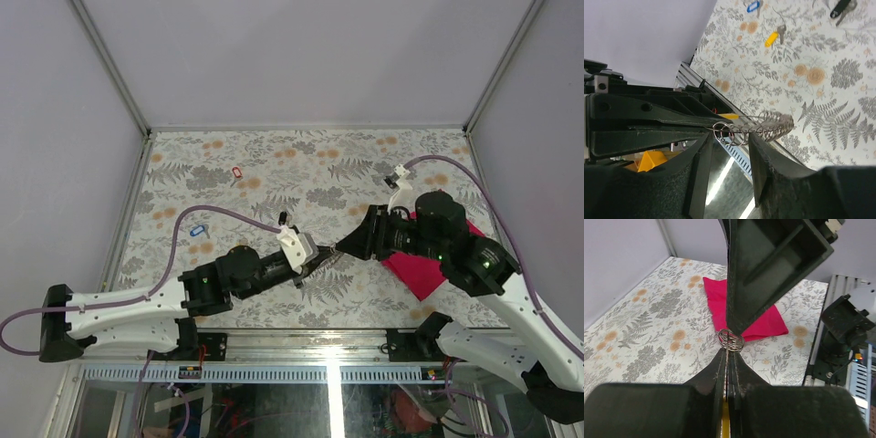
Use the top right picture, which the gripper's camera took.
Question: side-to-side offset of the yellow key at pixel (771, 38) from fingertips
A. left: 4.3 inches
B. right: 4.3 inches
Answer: B. right: 4.3 inches

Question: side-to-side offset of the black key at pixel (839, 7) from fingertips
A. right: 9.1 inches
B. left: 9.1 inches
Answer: A. right: 9.1 inches

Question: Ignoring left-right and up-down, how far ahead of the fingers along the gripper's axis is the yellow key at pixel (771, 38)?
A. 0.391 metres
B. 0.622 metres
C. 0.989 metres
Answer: A. 0.391 metres

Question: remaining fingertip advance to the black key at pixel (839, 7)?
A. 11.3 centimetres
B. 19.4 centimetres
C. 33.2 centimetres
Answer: C. 33.2 centimetres

